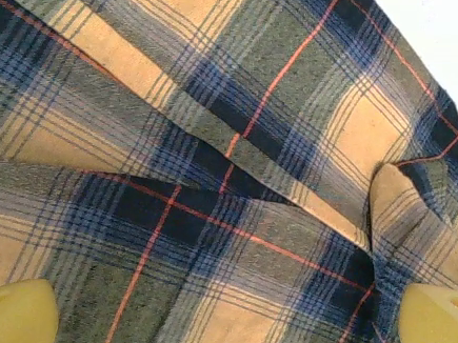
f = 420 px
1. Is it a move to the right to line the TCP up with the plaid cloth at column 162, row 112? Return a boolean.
false
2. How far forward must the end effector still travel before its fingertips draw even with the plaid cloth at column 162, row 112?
The plaid cloth at column 162, row 112 is 4.0 in ahead.
